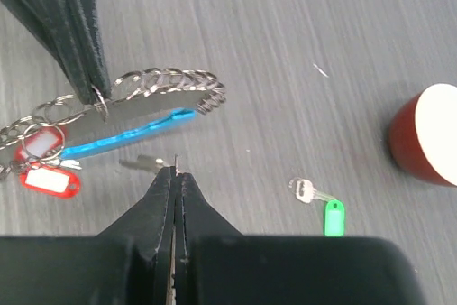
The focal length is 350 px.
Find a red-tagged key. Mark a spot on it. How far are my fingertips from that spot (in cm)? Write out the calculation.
Where the fingertips would meet: at (175, 179), depth ≈ 14.9 cm
Red-tagged key: at (52, 181), depth ≈ 29.3 cm
Ahead = object depth − fingertip depth = 29.3 − 14.9 = 14.4 cm
Right of the fingertips ≈ -10.5 cm
Down from the fingertips ≈ 2.0 cm
Distance = √(ahead² + right² + down²) = √(14.4² + (-10.5)² + 2.0²) = 17.9 cm
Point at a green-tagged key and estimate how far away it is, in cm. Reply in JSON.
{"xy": [335, 208], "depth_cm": 37.5}
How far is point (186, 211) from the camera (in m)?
0.10
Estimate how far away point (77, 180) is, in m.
0.30
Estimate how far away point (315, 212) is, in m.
0.37
